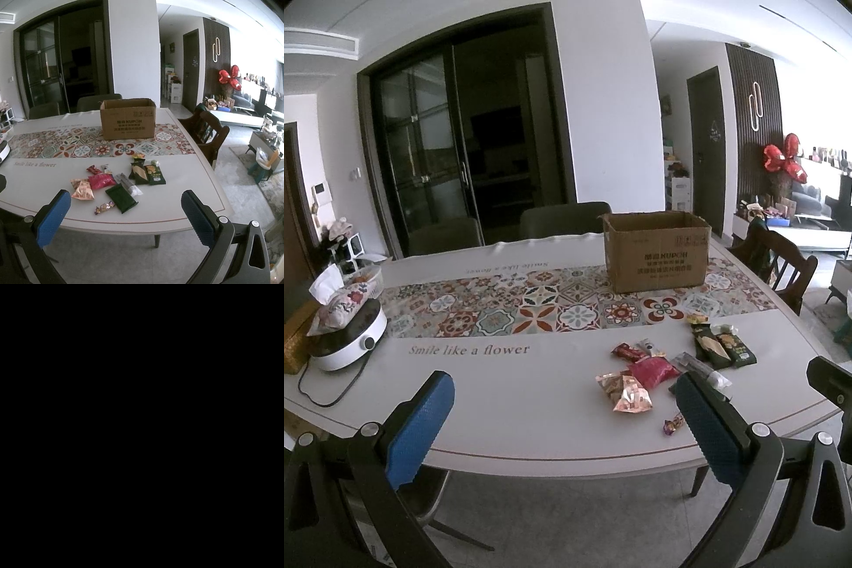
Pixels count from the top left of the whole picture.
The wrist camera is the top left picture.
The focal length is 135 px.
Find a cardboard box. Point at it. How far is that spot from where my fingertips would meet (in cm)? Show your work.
Where the fingertips would meet: at (127, 187), depth ≈ 12.9 cm
Cardboard box: at (128, 119), depth ≈ 54.2 cm
Forward = object depth - fingertip depth = 54.2 - 12.9 = 41.3 cm
Right of the fingertips ≈ 1.0 cm
Down from the fingertips ≈ -16.4 cm
Distance = sqrt(forward^2 + right^2 + down^2) = sqrt(41.3^2 + 1.0^2 + (-16.4)^2) = 44.4 cm
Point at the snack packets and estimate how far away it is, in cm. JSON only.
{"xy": [117, 185], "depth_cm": 37.6}
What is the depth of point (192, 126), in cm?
86.2
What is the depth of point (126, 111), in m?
0.52
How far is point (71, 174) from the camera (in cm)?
43.8
